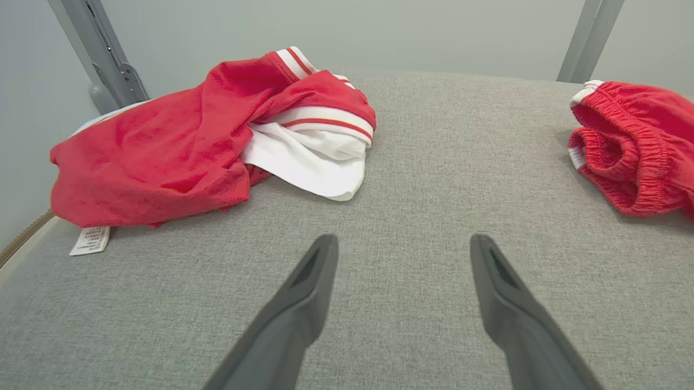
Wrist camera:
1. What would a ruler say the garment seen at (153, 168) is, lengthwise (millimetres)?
That's around 239 mm.
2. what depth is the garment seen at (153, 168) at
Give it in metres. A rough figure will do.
Maybe 0.23 m.
